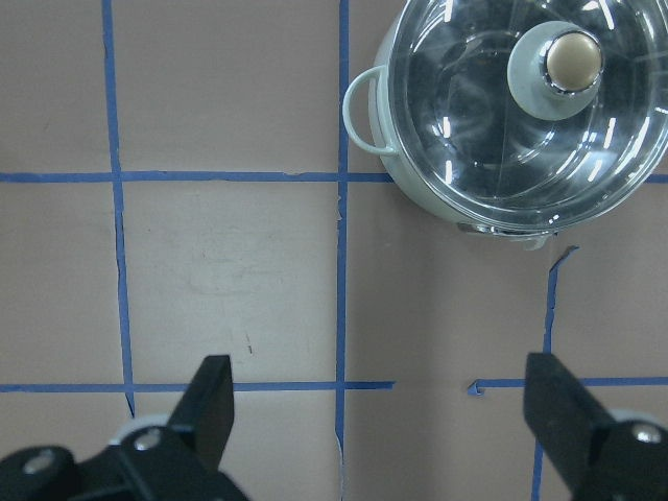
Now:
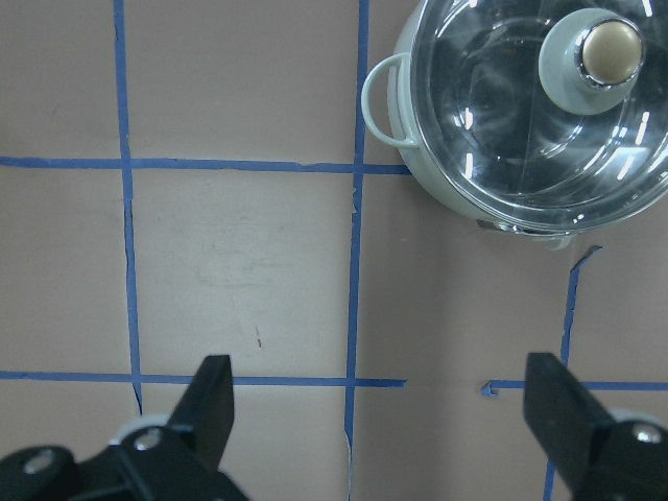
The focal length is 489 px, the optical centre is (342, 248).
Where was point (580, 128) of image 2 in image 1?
[552, 134]
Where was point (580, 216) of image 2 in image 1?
[556, 217]
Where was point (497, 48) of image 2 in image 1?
[472, 60]
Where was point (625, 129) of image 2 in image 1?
[594, 135]
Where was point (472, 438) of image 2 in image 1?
[460, 438]
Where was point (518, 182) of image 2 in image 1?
[495, 186]
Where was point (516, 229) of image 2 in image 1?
[493, 230]
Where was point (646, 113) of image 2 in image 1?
[613, 118]
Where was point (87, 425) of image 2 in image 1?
[80, 436]
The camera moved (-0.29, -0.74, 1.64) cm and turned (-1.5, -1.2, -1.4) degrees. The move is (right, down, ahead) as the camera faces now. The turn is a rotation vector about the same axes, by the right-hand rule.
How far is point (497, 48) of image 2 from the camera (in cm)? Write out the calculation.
In image 1: (472, 60)
Lens distortion: small
Without the rotation = (472, 60) rotated by (1.5, 1.2, 1.4) degrees = (489, 47)
Parallax in x = 489 − 497 = -8 px, too small to triangulate
Depth ≈ 44.4 cm
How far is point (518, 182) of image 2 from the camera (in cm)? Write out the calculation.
In image 1: (495, 186)
Lens distortion: small
Without the rotation = (495, 186) rotated by (1.5, 1.2, 1.4) degrees = (509, 176)
Parallax in x = 509 − 518 = -9 px, too small to triangulate
Depth ≈ 45.6 cm
